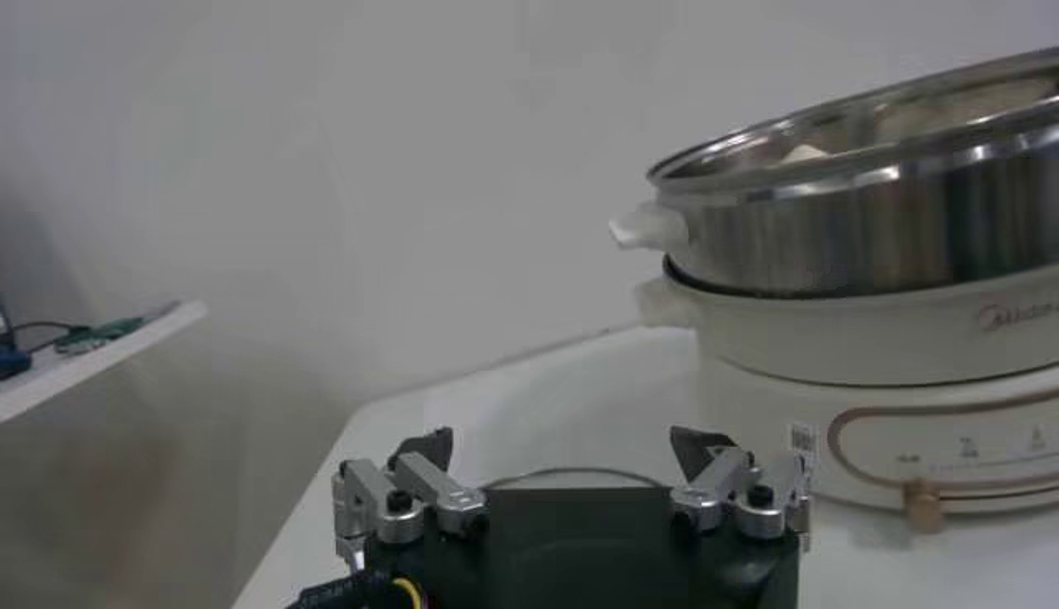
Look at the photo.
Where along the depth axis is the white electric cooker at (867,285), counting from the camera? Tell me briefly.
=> 271 mm, roughly.
